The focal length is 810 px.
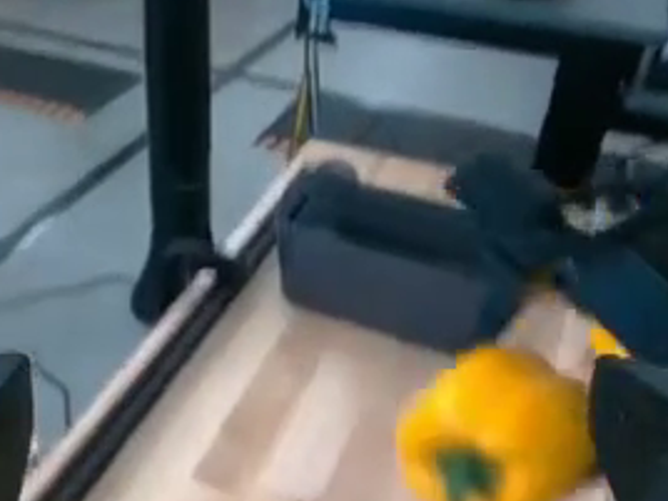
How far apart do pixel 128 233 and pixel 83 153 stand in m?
0.528

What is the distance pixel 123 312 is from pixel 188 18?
2.558ft

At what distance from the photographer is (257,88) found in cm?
324.0

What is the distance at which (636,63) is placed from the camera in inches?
39.26

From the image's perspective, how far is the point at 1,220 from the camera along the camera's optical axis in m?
2.258

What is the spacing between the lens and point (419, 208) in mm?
761

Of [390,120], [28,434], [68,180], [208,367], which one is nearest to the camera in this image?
[28,434]

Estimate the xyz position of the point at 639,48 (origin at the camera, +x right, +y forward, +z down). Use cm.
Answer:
(35.4, 98.9, -23.7)

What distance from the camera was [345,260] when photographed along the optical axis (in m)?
0.665

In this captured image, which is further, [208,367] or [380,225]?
[380,225]

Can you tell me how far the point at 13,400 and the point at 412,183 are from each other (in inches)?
32.69

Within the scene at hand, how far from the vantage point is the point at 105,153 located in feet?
8.693

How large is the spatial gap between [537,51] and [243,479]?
691mm

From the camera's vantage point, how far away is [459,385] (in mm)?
362

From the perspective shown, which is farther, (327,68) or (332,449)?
(327,68)

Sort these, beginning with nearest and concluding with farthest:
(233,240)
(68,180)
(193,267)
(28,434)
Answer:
(28,434) → (193,267) → (233,240) → (68,180)

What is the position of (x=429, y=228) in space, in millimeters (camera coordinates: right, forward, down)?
(84, 748, -21)

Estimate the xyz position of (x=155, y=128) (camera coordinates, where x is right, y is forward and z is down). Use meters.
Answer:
(-0.379, 1.672, -0.258)

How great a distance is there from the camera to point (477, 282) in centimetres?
63.1

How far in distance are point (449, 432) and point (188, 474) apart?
25.6cm

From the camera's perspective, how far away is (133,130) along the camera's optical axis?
2.810m

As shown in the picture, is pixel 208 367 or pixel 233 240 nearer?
pixel 208 367

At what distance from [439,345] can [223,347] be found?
177 millimetres
